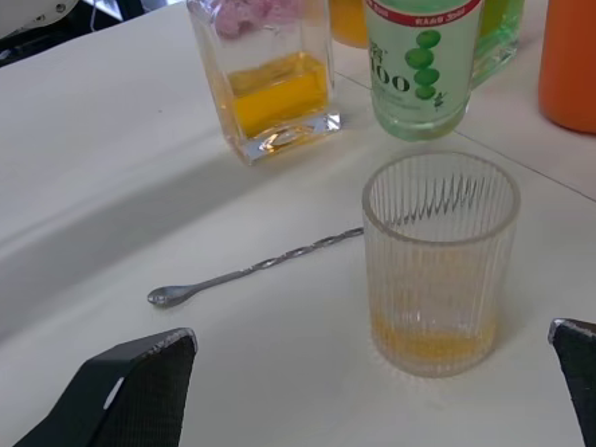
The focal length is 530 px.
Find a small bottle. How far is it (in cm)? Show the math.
Pixel: (262, 34)
Opposite edges: (208, 79), (330, 47)
Size in pixels = √((330 − 208)² + (79 − 47)²) = 126 px
Real size ≈ 9.6 cm
Distance = focal length × real size / size in pixels = 530 × 9.6 / 126 = 40.4 cm
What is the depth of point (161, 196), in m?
0.410
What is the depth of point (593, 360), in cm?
9.0
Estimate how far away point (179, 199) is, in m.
0.405
